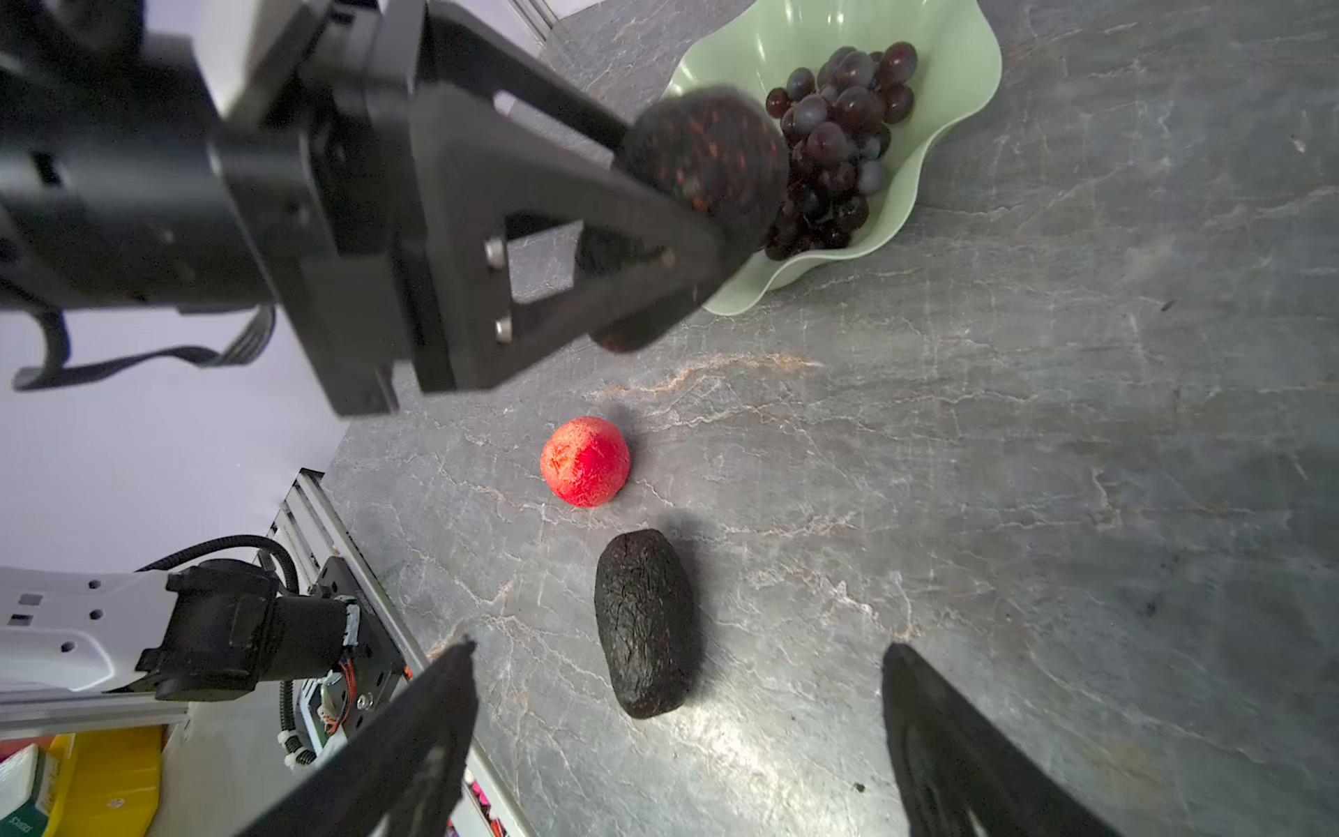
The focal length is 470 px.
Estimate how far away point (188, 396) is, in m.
0.570
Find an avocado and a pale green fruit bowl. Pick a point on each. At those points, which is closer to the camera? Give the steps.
Avocado: at (644, 591), depth: about 23.8 cm
Pale green fruit bowl: at (783, 36), depth: about 32.0 cm
Depths: 23.8 < 32.0
Answer: avocado
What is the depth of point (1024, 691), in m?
0.178
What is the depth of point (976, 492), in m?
0.208
